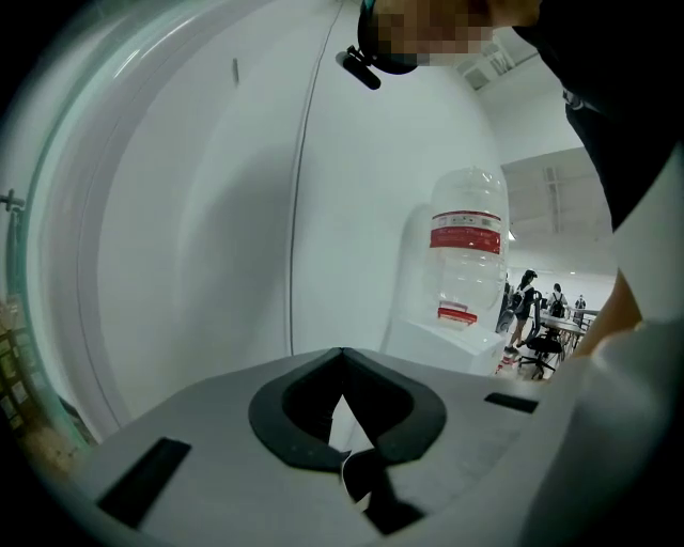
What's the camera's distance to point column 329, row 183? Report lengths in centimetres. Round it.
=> 39 cm
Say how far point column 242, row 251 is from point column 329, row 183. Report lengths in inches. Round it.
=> 11 in
